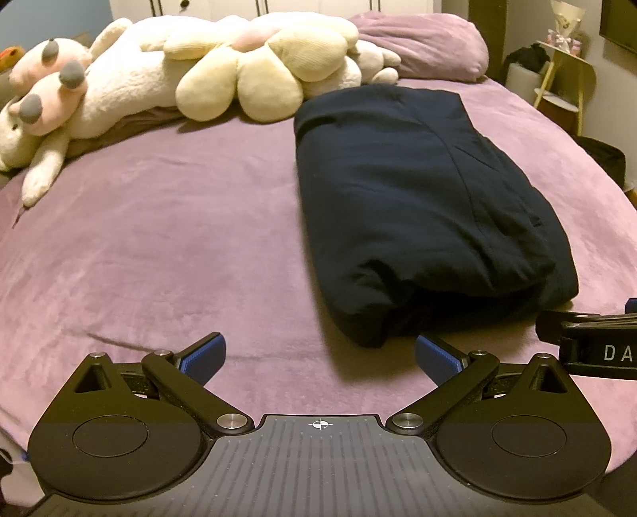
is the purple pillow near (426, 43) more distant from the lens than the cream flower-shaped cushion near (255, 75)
Yes.

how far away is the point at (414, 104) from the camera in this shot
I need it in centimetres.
Approximately 30.7 cm.

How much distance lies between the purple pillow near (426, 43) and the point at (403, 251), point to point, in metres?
Approximately 0.914 m.

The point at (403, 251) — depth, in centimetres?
Approximately 20.1 cm.

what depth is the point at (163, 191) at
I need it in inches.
Approximately 18.3 in.

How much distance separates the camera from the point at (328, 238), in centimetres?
Approximately 24.3 cm.

